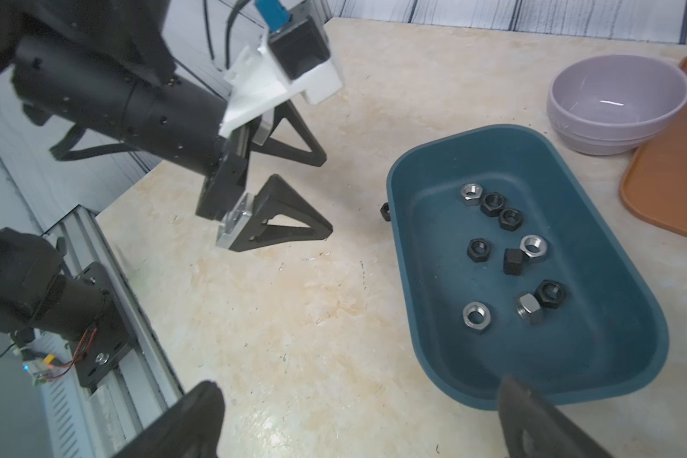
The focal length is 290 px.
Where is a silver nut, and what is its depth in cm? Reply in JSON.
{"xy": [530, 311], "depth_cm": 24.6}
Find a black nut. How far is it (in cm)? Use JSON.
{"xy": [550, 293], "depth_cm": 26.3}
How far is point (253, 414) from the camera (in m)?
0.285
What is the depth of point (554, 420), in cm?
7.1
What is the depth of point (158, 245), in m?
0.460
